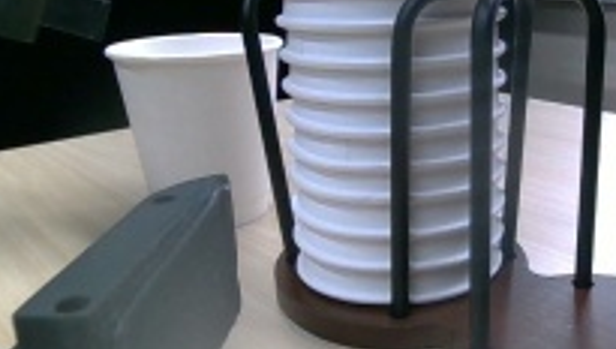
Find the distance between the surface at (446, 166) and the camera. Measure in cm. Roughly 22.3 centimeters
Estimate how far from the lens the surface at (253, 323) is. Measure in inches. Roughly 10.3 inches
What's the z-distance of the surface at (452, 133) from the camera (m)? Roughly 0.222 meters
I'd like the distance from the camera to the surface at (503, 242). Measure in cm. Roughly 26.1 centimeters
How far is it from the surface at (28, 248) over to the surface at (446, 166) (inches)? Roughly 8.9 inches
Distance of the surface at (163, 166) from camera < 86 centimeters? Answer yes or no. Yes
